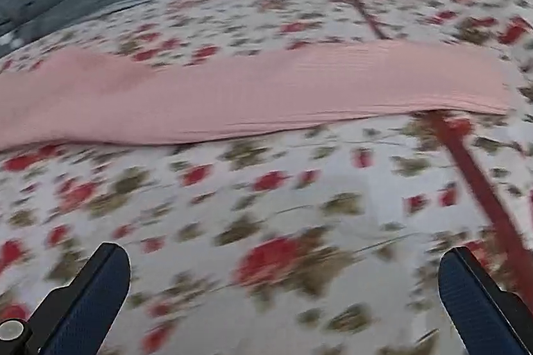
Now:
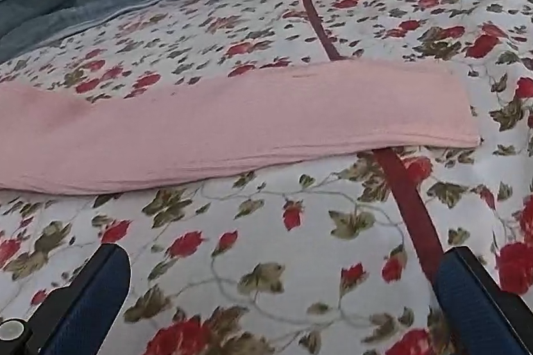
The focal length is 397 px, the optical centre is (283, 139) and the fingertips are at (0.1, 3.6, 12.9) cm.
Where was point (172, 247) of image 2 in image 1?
[253, 184]
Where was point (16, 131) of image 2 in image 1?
[80, 91]
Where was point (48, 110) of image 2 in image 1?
[108, 74]
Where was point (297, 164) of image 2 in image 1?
[360, 120]
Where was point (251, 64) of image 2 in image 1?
[305, 40]
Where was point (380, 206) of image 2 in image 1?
[433, 153]
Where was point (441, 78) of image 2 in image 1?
[477, 59]
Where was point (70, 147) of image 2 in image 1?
[138, 105]
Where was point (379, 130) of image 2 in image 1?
[428, 96]
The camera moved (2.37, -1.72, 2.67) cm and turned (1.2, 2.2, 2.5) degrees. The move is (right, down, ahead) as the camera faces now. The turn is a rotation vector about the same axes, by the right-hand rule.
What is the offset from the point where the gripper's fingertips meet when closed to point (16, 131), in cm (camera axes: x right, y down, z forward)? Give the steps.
Same point in image 1: (80, 91)
Lens distortion: too large to triangulate
Estimated depth ≈ 22.4 cm
Right of the camera ≈ -18.0 cm
Down from the camera ≈ -0.6 cm
From the fingertips = (right, down, depth) − fingertips = (-18.0, -0.6, 22.4) − (0.1, 3.6, 12.9) = (-18.1, -4.2, 9.5) cm
Between the fingers? no
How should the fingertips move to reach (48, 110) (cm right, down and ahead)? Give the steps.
Same point in image 1: (108, 74)
Lens distortion: too large to triangulate
Estimated depth ≈ 23.9 cm
Right of the camera ≈ -16.2 cm
Down from the camera ≈ -2.0 cm
From the fingertips = (right, down, depth) − fingertips = (-16.2, -2.0, 23.9) − (0.1, 3.6, 12.9) = (-16.3, -5.6, 11.0) cm
Between the fingers? no
